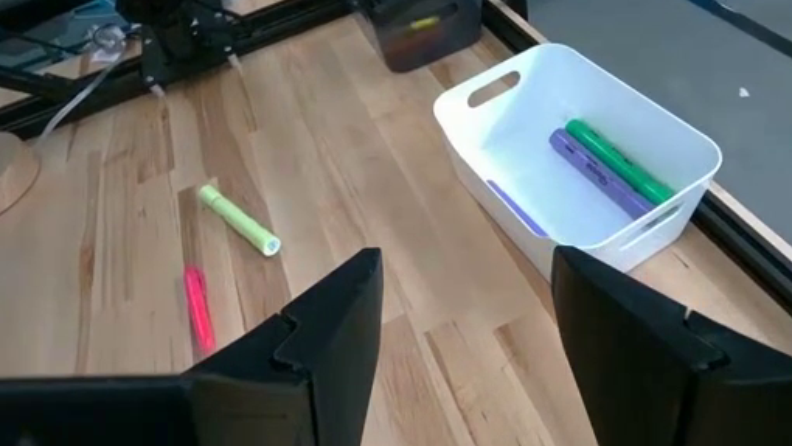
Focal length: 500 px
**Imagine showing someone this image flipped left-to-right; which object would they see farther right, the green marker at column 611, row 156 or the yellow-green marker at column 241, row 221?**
the yellow-green marker

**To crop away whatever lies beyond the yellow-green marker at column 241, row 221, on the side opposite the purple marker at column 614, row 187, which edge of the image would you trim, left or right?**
left

